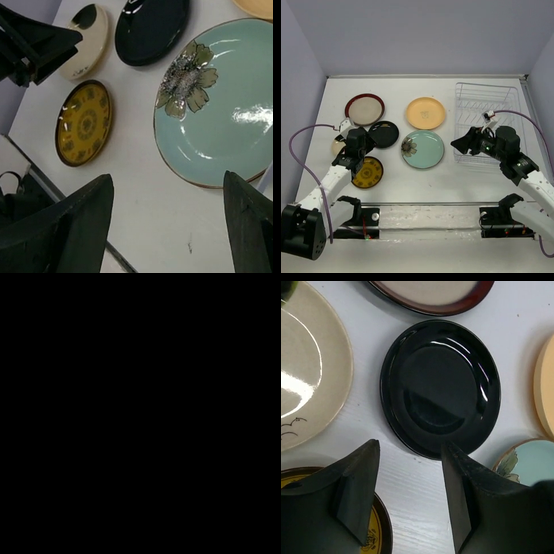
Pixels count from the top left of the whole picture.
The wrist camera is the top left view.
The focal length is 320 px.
Checking alignment with the teal plate at [233, 101]: does the arm go left or right?

right

Would the hand remain short of the teal plate at [233, 101] following a 0.5 m forward move along its axis? Reply YES or NO.

NO

